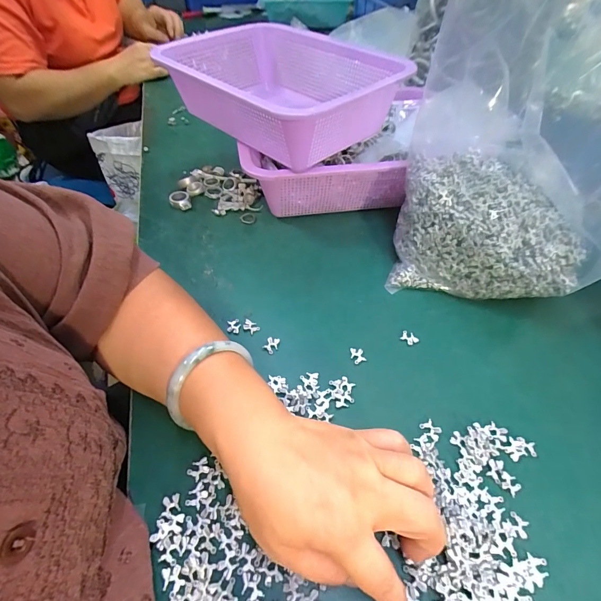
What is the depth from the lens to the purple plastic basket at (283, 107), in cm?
40.9
